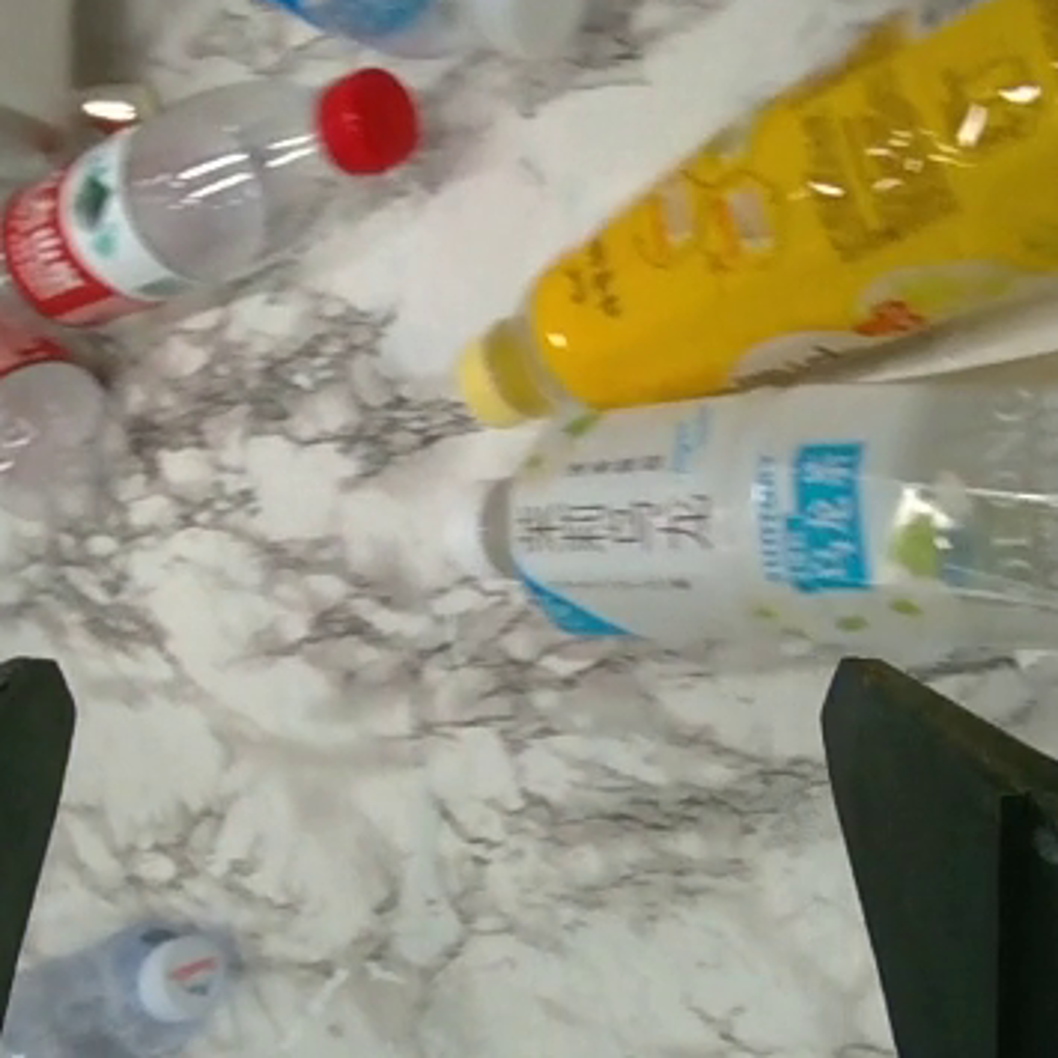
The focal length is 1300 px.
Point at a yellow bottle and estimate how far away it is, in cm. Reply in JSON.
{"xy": [1029, 126], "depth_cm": 24.1}
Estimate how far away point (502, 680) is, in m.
0.432
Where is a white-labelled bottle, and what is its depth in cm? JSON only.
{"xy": [105, 1005], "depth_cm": 51.6}
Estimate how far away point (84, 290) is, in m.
0.489
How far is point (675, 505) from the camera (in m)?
0.307
